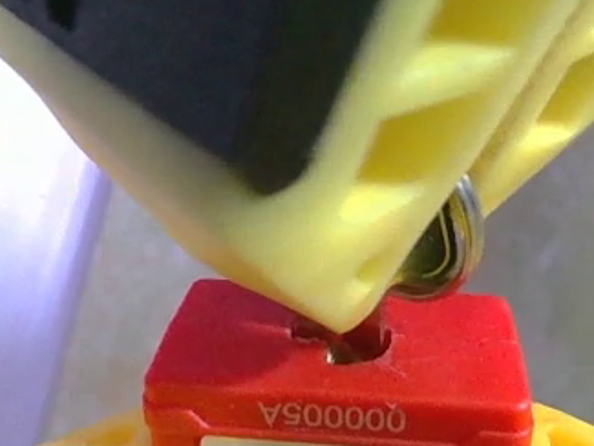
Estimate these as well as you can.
Q: How far off is pixel (344, 415) from whoever took this picture? Reply in plain English.
A: From the viewpoint of this photo, pixel (344, 415) is 7.0 centimeters away.
Q: Does the camera see pixel (84, 379) at a greater distance than pixel (401, 84)? (yes/no)
A: yes
Q: In terms of depth, which comes first from the camera: pixel (253, 395) or pixel (97, 315)? Reply in plain English.
A: Checking pixel (253, 395) against pixel (97, 315), the one with less depth is pixel (253, 395).
Q: Give the depth of pixel (488, 361) relative to the camera. Reply in plain English.
A: The camera depth at pixel (488, 361) is 7.4 centimeters.
Q: How far from the camera would you say pixel (212, 443) is? Reply in plain English.
A: The picture puts pixel (212, 443) at a depth of 7.3 centimeters.
Q: How much distance lies between pixel (253, 395) and pixel (212, 443), point to point? Reply in plain English.
A: The distance separating pixel (253, 395) and pixel (212, 443) is roughly 0.7 centimeters.
Q: How far are pixel (97, 315) and pixel (84, 379) from each other? Reply in plain English.
A: From pixel (97, 315) to pixel (84, 379) it is 4.3 centimeters.
